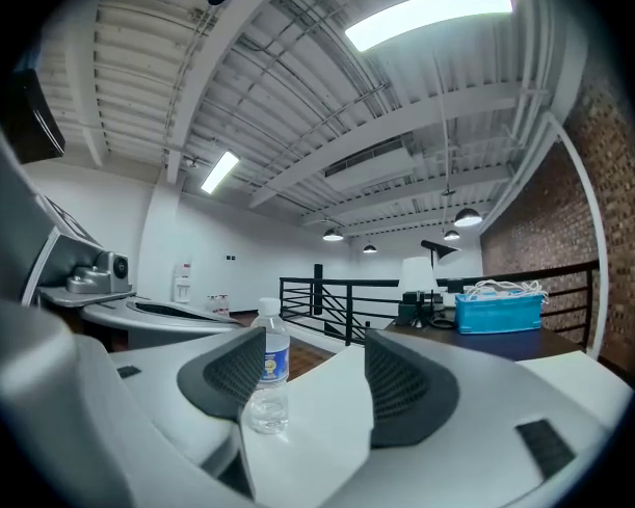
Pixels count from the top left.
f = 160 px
What distance is point (256,220) from the camera at? Answer in a sentence.
=> Along the camera's viewing axis, point (256,220) is 372 cm out.
What's farther from the viewpoint: point (334,151) or point (374,178)? Answer in a sentence.
=> Of point (334,151) and point (374,178), the one with the larger depth is point (374,178).
How far into the scene is point (267,144), counting from the camera? Answer in a sentence.
=> Point (267,144) appears at a camera distance of 202 cm.
Is it the case that point (420,237) is closer to the camera than point (191,272)? Write 1 for yes and 0 for no.
=> 0
For this image, determine the depth of point (260,239). Answer in a sentence.
=> Seen from the camera, point (260,239) lies at a depth of 378 cm.
What is the direct line distance between point (267,144) and point (256,220)? Answer in a sentence.
=> The distance of point (267,144) from point (256,220) is about 205 cm.
